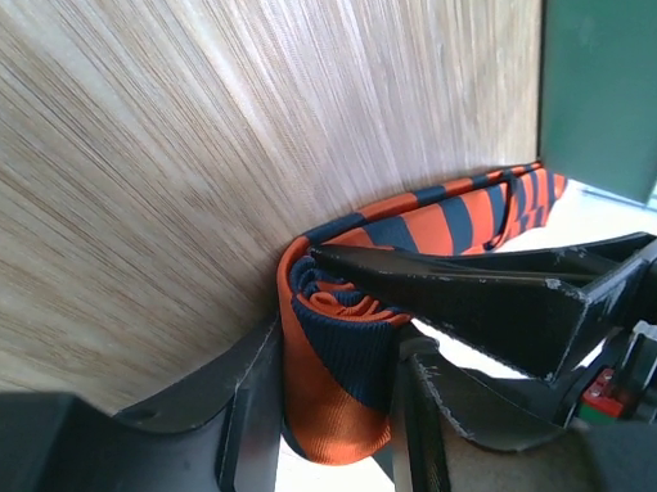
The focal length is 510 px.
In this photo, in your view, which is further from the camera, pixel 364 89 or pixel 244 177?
pixel 364 89

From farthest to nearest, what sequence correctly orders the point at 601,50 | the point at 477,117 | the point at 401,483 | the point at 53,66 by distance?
the point at 601,50, the point at 477,117, the point at 401,483, the point at 53,66

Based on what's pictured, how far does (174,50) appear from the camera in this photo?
0.092 meters

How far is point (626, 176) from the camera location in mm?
333

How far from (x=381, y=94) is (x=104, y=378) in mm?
112

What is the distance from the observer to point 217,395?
83 millimetres

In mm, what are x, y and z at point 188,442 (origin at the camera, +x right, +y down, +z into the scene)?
(-16, 23, 57)

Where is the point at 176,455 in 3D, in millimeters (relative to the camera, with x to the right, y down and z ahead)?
(-16, 22, 53)

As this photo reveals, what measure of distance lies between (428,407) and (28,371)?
7.0cm

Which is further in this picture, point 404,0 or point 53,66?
point 404,0

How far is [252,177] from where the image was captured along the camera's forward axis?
0.398 ft

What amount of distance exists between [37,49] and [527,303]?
10.0cm

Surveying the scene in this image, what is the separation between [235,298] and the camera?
132 millimetres

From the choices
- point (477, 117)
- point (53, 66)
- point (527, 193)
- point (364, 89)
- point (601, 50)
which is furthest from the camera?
point (527, 193)

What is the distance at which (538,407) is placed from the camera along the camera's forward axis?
141 mm

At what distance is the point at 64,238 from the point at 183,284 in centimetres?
3.2

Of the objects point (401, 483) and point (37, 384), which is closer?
point (37, 384)

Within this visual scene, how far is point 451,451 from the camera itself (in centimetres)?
6.4

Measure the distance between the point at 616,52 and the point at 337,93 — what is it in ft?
0.649

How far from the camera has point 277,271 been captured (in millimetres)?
143

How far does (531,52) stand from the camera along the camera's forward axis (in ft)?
0.913

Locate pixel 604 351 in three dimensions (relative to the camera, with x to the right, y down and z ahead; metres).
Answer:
(0.067, 0.025, 0.118)

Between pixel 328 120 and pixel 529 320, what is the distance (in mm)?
74
